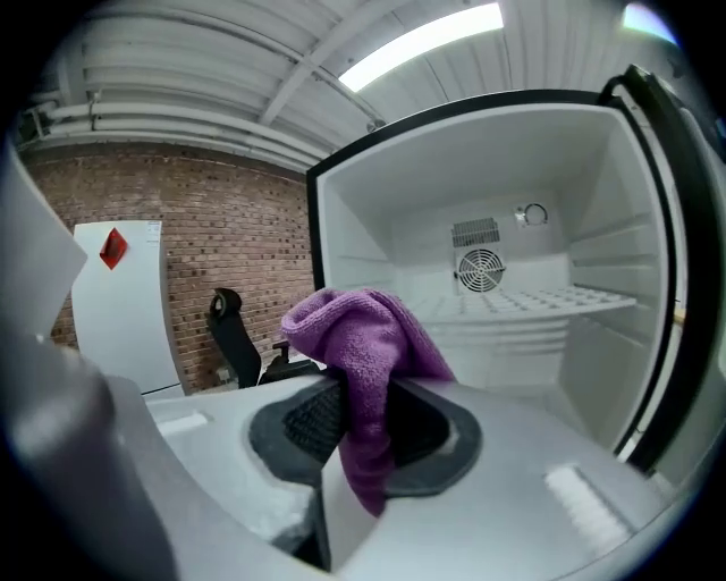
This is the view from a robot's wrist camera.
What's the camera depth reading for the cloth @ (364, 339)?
around 0.089 meters

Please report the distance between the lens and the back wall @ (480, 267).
around 0.279 meters

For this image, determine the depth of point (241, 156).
around 1.204 meters

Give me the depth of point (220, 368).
around 1.050 meters

